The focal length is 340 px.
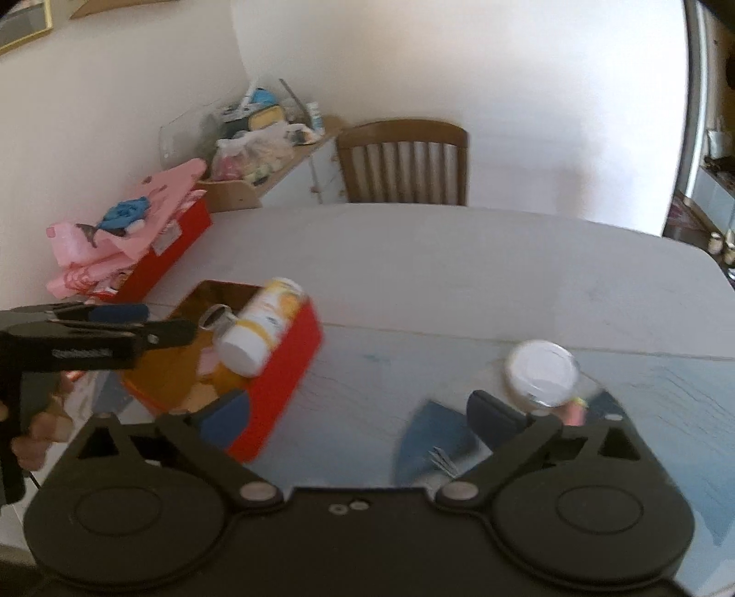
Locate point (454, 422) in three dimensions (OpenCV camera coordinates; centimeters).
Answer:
(8.7, 10.2, 29.7)

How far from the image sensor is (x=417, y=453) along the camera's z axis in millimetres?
282

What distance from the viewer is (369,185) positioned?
1191 mm

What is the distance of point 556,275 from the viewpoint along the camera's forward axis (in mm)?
409

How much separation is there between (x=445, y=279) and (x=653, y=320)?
0.297m

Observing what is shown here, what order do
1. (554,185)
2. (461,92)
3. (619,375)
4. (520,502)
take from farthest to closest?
(554,185)
(461,92)
(619,375)
(520,502)

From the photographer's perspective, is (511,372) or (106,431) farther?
(511,372)

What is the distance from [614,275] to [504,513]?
488mm

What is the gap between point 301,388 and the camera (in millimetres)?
355

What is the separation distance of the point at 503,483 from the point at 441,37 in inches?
46.74

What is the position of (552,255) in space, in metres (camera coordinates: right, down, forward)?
(0.283, -0.084, 0.440)

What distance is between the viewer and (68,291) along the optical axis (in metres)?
0.435

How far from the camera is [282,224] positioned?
637 millimetres

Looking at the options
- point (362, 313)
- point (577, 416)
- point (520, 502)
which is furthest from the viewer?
point (362, 313)

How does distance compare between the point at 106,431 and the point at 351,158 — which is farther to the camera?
the point at 351,158

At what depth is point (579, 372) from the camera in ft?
0.991

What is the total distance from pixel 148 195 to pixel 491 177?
107.4 centimetres

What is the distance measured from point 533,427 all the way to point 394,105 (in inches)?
47.20

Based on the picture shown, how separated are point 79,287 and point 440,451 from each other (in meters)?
0.585

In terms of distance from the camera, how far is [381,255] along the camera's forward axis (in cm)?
50.5

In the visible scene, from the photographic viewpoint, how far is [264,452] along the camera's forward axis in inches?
12.01

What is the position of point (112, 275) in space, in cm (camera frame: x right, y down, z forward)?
(-38.3, -5.7, 42.8)

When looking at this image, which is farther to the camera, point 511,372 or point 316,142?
point 316,142
